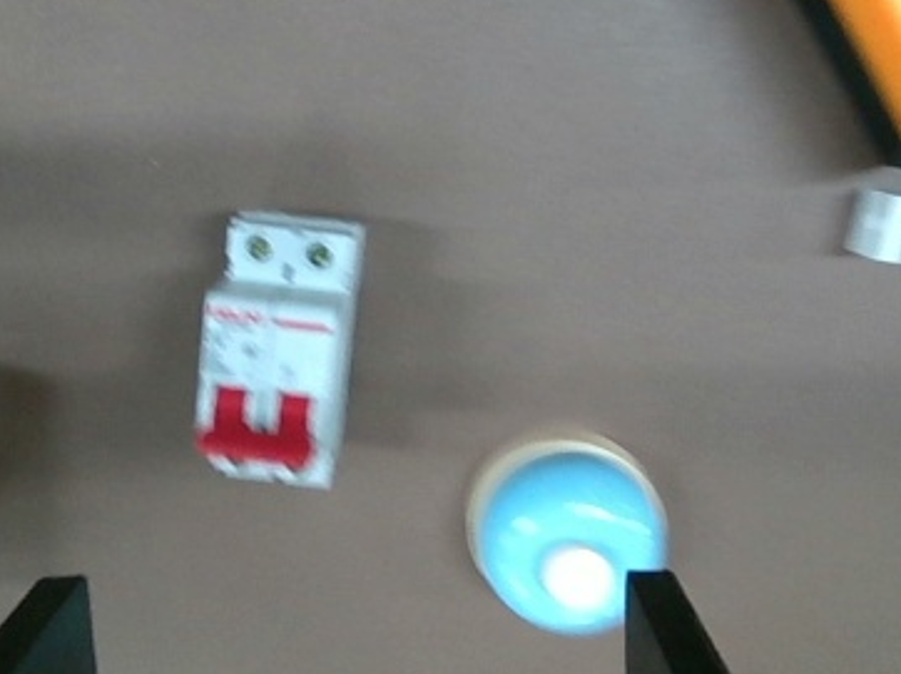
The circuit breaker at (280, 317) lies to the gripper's left.
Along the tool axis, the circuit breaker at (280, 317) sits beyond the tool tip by 4 inches.
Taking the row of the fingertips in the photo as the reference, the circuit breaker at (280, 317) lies above it.
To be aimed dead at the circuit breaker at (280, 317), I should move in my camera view up.
